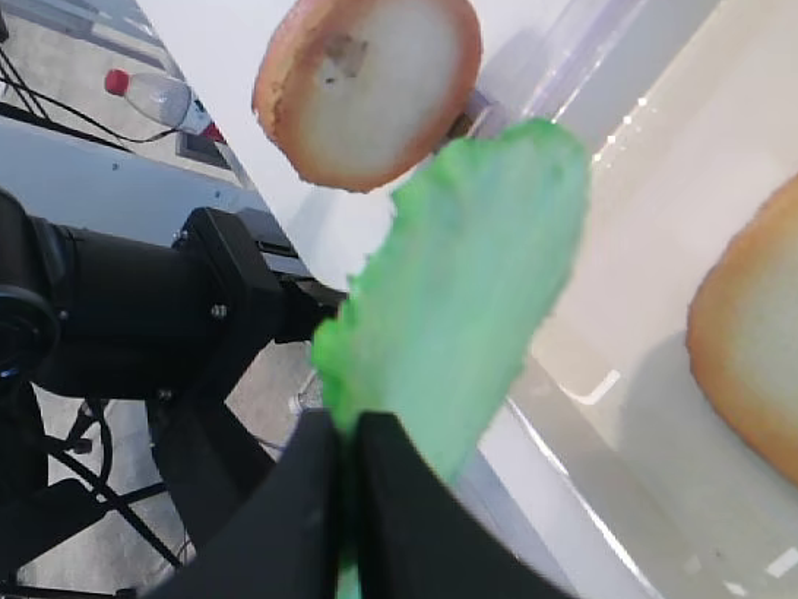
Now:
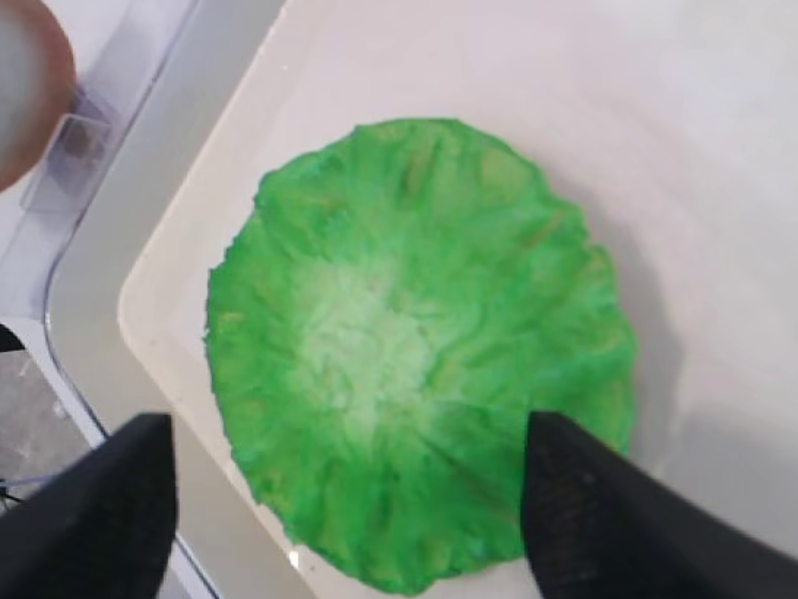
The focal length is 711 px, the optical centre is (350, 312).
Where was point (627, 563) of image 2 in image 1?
on the gripper
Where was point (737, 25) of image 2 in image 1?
out of view
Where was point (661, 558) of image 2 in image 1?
on the gripper
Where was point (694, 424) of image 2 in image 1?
out of view
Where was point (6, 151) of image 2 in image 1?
[410, 140]
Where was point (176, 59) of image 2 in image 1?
[608, 55]
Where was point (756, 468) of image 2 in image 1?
out of view
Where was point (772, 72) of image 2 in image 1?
out of view
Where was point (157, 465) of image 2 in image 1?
on the gripper
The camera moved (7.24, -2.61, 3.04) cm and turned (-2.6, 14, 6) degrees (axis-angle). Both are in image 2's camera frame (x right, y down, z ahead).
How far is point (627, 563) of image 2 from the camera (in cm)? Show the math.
Same point in image 1: it moves with the camera, so can't triangulate
Estimated depth ≈ 8.3 cm
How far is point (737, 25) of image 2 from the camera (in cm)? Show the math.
Same point in image 1: out of view, so can't triangulate
Estimated depth ≈ 16.4 cm
